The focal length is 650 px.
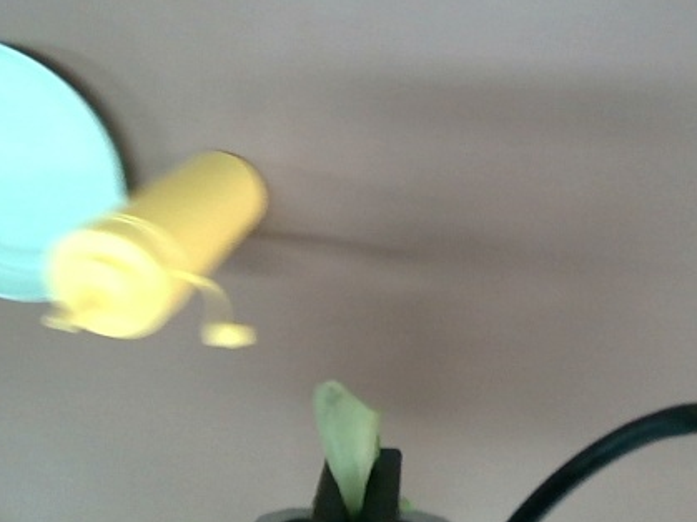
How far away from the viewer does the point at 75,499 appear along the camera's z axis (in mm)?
654

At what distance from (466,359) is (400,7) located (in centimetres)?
26.9

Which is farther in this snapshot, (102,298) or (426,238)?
(426,238)

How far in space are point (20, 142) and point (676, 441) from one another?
56.4 centimetres

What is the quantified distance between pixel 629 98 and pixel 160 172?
13.29 inches

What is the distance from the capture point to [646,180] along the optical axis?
42.4 cm

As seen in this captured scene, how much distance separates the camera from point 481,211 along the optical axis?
456 mm

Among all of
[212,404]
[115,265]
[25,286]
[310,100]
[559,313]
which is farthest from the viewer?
[212,404]

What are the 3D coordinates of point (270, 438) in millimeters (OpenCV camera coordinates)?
(-68, 156, 579)

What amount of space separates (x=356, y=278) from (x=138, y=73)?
214 millimetres

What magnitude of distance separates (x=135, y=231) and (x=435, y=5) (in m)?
0.231

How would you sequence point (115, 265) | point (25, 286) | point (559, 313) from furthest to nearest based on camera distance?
point (25, 286)
point (559, 313)
point (115, 265)

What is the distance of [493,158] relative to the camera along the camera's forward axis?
0.439 m

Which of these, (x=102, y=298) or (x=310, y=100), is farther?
(x=310, y=100)

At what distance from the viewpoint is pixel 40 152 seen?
500 millimetres

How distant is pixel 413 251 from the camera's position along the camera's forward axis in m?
0.479

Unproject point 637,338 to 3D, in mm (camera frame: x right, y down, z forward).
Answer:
(221, 59, 474)

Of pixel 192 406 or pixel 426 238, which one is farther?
pixel 192 406

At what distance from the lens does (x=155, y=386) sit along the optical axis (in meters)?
0.578

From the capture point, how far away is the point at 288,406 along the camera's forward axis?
0.560 m

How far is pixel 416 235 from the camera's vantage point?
47.3cm

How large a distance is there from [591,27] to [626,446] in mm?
335

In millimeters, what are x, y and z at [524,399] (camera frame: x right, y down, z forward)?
(144, 113, 515)
